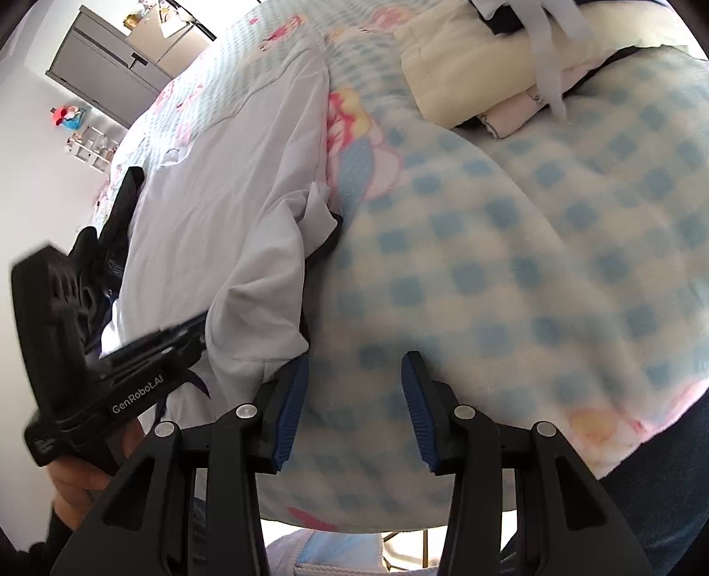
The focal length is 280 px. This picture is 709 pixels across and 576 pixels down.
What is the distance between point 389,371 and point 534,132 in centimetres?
14.9

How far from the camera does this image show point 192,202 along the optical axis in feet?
0.95

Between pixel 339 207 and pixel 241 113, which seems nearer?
pixel 339 207

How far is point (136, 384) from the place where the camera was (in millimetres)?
101

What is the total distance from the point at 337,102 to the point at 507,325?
8.88 inches

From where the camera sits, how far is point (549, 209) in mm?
102

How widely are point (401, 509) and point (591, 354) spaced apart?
10.7 centimetres

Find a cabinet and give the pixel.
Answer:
(109, 65)

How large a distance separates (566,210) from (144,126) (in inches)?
51.60

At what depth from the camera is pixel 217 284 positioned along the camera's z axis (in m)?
0.21

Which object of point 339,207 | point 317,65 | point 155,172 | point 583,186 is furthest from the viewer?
point 155,172

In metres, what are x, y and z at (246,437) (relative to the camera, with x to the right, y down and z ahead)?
(-0.030, 0.041, 0.066)

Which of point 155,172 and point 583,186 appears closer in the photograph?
point 583,186

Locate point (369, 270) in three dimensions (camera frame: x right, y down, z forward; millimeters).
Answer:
(7, -8, 136)

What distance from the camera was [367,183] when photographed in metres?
0.16

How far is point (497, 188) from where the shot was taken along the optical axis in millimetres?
113

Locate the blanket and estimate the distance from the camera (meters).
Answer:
[514, 272], 0.103 meters

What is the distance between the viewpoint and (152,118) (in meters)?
0.72

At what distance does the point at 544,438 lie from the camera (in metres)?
0.06
